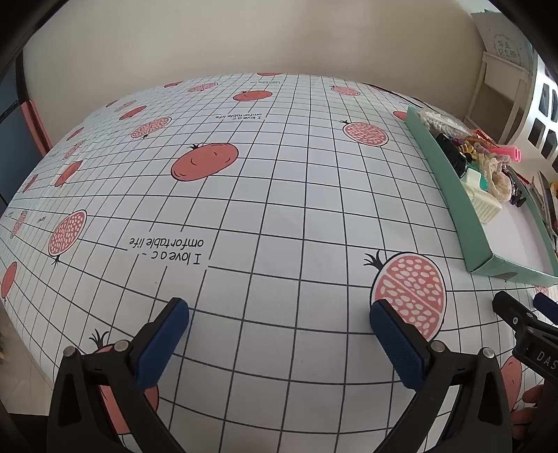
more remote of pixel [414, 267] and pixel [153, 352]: Pixel [414, 267].
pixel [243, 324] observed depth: 0.11 metres.
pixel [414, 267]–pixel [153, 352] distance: 0.16 metres.
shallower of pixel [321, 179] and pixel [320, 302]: Pixel [320, 302].
